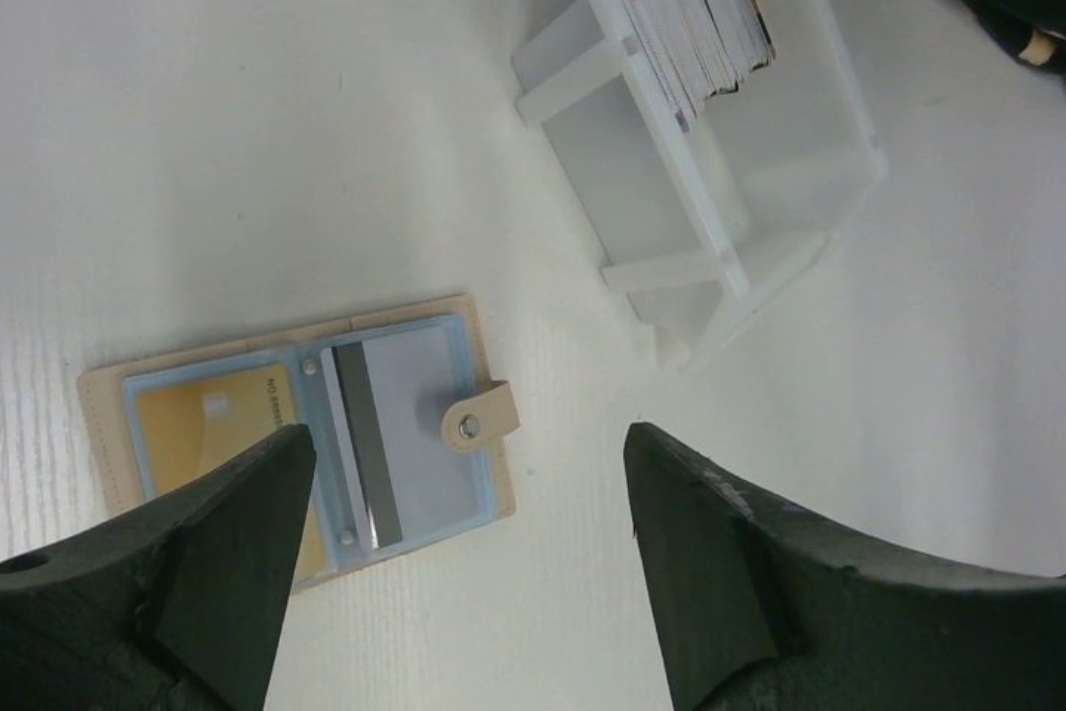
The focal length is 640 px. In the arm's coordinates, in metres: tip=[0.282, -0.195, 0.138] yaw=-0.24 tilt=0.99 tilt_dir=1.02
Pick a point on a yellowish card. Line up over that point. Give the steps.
Yellowish card: at (210, 415)
Going straight down, the gripper lands at: (345, 413)
Error right in the image ≈ -0.051 m
Error up in the image ≈ 0.001 m
Image right, in the arm's axes = (cos(yaw), sin(yaw)) = (cos(-0.24), sin(-0.24)) = (0.971, -0.238)
Image up, in the arm's axes = (-sin(yaw), cos(yaw)) = (0.238, 0.971)
Move = error right · image right + error up · image up = -0.051 · (0.971, -0.238) + 0.001 · (0.238, 0.971) = (-0.049, 0.013) m
New position = tip + move = (0.282, -0.195) + (-0.049, 0.013) = (0.233, -0.182) m
Distance to move = √((-0.049)² + 0.013²) = 0.051 m
Lined up already (within 0.02 m)? 0.051 ≥ 0.02, so no
